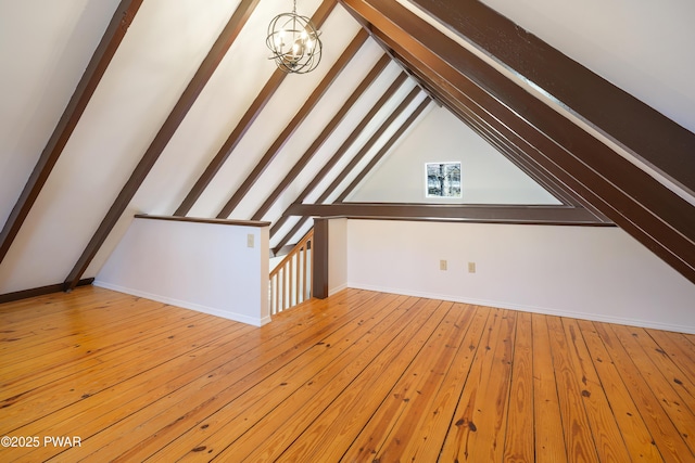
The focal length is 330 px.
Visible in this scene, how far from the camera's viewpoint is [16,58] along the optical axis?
206 cm

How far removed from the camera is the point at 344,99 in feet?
14.8

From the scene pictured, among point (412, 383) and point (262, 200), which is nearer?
point (412, 383)

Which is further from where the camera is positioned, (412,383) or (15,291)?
(15,291)

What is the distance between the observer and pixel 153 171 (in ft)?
11.2

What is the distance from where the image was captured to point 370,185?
23.7ft

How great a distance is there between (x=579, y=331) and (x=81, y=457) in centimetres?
369

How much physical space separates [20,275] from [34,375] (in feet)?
6.85

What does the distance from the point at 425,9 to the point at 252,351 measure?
2459mm

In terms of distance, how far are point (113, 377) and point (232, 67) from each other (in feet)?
8.78

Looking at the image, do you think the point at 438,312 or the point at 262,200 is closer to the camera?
the point at 438,312

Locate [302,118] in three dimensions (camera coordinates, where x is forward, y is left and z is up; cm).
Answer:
(403, 55, 137)

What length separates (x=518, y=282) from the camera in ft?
12.0

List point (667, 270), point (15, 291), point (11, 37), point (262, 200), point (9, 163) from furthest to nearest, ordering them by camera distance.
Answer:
point (262, 200), point (15, 291), point (667, 270), point (9, 163), point (11, 37)

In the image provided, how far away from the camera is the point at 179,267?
364 centimetres

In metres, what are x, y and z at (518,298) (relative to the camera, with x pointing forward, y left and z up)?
(3.65, -1.88, -0.74)

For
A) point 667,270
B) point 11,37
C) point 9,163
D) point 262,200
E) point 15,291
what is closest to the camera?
point 11,37

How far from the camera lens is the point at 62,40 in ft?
7.05

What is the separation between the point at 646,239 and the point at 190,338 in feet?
11.3

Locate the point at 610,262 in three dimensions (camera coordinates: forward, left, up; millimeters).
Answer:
(3246, -2571, -307)

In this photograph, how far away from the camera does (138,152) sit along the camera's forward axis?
315 centimetres

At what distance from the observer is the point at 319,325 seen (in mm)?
3148

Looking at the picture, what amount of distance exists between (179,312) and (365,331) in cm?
197
